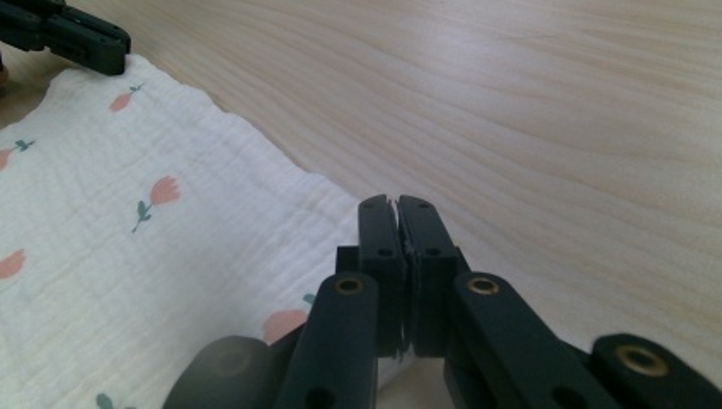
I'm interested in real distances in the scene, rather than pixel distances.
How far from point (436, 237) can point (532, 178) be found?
7.1cm

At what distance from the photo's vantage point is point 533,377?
4.9 centimetres

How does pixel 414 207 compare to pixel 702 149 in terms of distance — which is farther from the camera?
pixel 702 149

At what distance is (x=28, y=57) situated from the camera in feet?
0.997

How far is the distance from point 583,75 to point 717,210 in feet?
0.236

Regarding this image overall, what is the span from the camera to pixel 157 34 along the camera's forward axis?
0.893 feet

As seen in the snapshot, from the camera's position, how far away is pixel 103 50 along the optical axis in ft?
0.751

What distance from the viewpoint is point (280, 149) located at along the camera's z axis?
0.567 feet

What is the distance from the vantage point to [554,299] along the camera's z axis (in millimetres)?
110

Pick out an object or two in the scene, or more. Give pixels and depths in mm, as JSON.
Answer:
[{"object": "cloth", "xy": [128, 230], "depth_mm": 164}]

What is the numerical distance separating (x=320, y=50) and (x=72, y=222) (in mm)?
154

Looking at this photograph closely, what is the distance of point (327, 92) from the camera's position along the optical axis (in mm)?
188

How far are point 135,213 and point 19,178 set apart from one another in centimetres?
9.5

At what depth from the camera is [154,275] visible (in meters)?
0.138

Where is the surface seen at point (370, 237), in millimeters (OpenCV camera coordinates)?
(2, 8, 84)

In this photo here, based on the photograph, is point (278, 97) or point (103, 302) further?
point (278, 97)

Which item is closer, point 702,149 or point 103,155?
point 702,149

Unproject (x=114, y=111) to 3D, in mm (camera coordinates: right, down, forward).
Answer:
(-147, -55, 220)
